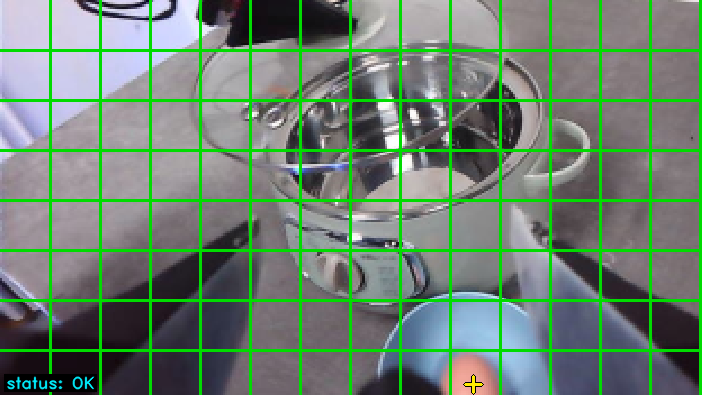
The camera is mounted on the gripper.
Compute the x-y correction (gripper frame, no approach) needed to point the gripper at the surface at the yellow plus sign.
Right: 55 mm and down: 220 mm
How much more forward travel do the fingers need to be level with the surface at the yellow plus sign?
161 mm
